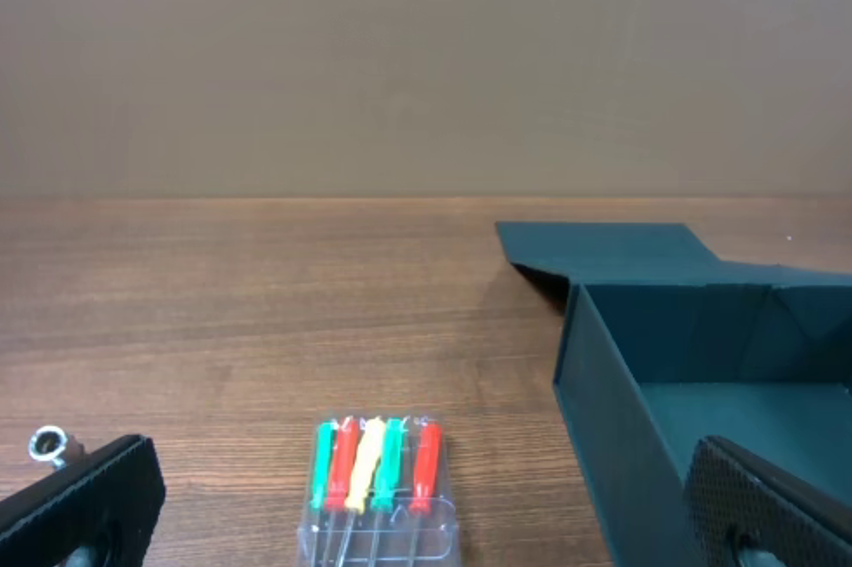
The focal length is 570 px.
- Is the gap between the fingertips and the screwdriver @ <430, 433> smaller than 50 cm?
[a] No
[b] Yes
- b
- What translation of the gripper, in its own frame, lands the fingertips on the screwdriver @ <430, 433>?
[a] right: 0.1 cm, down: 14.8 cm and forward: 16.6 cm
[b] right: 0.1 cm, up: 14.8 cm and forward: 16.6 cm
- a
